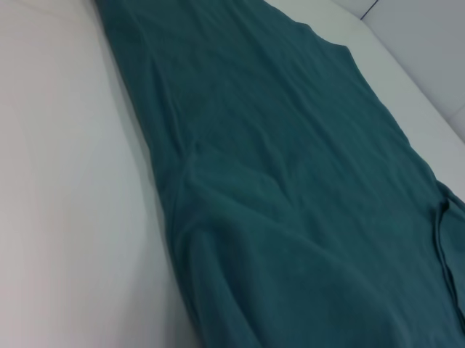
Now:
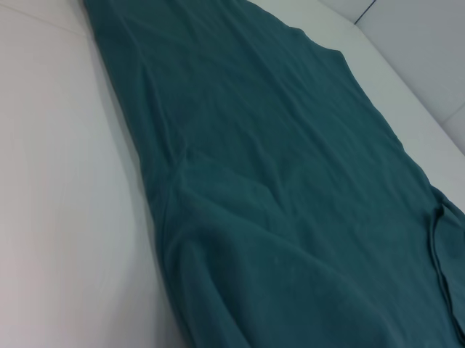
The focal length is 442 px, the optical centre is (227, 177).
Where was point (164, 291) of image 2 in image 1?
[175, 278]
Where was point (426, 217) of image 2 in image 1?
[431, 211]
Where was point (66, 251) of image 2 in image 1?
[80, 239]
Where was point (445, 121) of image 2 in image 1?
[451, 116]
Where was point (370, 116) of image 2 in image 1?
[376, 111]
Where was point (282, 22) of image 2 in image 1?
[289, 18]
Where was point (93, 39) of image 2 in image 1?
[103, 33]
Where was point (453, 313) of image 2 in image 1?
[458, 305]
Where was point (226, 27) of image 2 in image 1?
[233, 22]
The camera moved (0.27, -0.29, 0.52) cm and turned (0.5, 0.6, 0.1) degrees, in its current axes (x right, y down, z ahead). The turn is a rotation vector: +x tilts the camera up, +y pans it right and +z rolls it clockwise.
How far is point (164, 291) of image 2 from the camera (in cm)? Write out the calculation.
Same point in image 1: (175, 278)
Lens distortion: small
Without the rotation = (175, 278) rotated by (-0.5, -0.6, -0.1) degrees = (170, 282)
Shift in y = 282 − 291 = -9 px, too small to triangulate
Depth ≈ 23.4 cm
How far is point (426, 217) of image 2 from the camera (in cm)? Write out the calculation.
Same point in image 1: (431, 211)
Lens distortion: small
Without the rotation = (431, 211) rotated by (-0.5, -0.6, -0.1) degrees = (426, 214)
Shift in y = 214 − 217 = -3 px, too small to triangulate
Depth ≈ 52.4 cm
